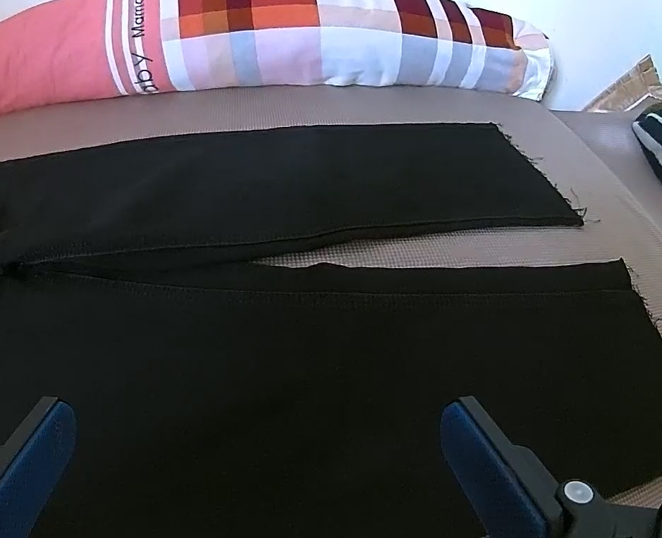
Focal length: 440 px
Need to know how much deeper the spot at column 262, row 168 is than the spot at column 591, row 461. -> That's about 17 centimeters.
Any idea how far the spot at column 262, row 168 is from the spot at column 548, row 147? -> Just about 37 centimeters.
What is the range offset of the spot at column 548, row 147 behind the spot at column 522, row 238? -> 14 centimeters.
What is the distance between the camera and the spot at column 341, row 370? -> Estimated at 25 centimeters.
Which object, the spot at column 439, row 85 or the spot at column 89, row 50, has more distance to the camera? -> The more distant is the spot at column 439, row 85.
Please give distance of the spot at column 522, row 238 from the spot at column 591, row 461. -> My estimate is 20 centimeters.
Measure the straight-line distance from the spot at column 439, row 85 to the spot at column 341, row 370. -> The distance is about 49 centimeters.
